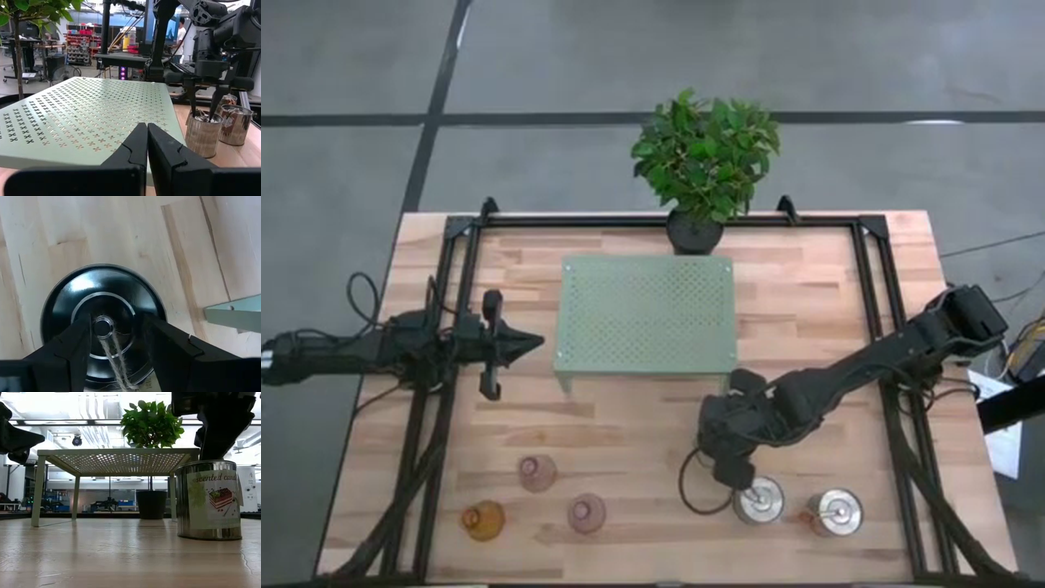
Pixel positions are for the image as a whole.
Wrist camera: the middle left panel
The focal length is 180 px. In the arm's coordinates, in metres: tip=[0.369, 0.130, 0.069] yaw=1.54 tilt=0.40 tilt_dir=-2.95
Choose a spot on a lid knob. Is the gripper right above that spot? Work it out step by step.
Lid knob: pixel (103, 326)
Going straight down, the gripper lands at: (121, 322)
Error right in the picture ≈ -0.013 m
Error up in the picture ≈ -0.002 m
Picture right, in the arm's axes = (cos(yaw), sin(yaw)) = (cos(1.54), sin(1.54)) = (0.031, 1.000)
Picture up, in the arm's axes = (-sin(yaw), cos(yaw)) = (-1.000, 0.031)
Move = error right × picture right + error up × picture up = -0.013 × (0.031, 1.000) + (-0.002) × (-1.000, 0.031) = (0.002, -0.013) m
New position = tip + move = (0.369, 0.130) + (0.002, -0.013) = (0.371, 0.117) m
Length of the move = √(0.002² + (-0.013)²) = 0.013 m
Lined up (within 0.02 m)? 0.013 < 0.02, so yes
